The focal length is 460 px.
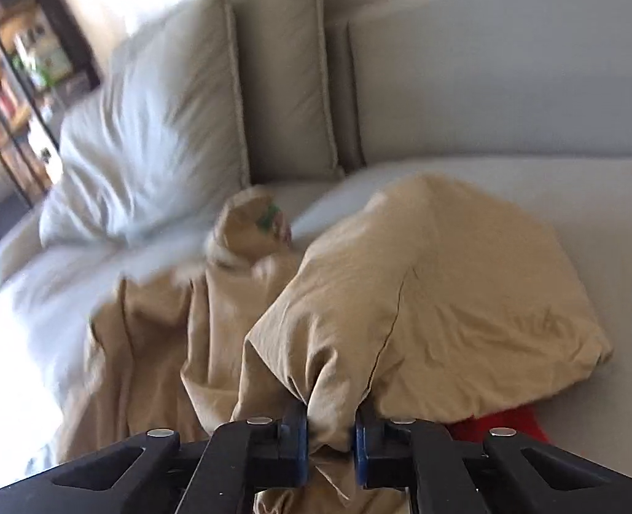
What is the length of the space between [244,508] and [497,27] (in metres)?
0.720

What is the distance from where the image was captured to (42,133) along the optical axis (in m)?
1.736

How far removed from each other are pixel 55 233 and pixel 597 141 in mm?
1381

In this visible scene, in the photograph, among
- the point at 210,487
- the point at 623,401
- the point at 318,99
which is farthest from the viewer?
the point at 318,99

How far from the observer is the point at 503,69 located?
609 millimetres

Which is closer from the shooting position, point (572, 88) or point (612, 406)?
point (612, 406)

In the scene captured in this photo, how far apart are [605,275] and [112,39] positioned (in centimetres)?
177.5

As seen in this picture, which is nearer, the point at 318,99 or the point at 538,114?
the point at 538,114

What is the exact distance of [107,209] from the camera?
1.075 metres

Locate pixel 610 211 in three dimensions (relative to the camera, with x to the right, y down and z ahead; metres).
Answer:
(0.304, -0.055, 0.405)

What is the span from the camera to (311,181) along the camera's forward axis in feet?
2.711

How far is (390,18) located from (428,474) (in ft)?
2.673

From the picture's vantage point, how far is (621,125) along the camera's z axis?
49.9 centimetres

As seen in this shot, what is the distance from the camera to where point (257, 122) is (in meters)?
0.852

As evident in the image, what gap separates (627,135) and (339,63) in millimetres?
537

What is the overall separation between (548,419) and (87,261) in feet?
3.362

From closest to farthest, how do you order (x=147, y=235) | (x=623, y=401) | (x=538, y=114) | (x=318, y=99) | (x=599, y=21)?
(x=623, y=401) → (x=599, y=21) → (x=538, y=114) → (x=318, y=99) → (x=147, y=235)

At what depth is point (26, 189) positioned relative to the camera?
7.779 ft

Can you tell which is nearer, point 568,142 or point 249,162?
point 568,142

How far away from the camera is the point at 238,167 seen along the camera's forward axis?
826 mm

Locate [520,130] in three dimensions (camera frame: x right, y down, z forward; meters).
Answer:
(0.299, -0.194, 0.615)

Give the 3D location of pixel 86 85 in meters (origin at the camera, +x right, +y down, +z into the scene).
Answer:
(-1.010, -0.775, 1.742)

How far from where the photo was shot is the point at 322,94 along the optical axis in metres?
0.816
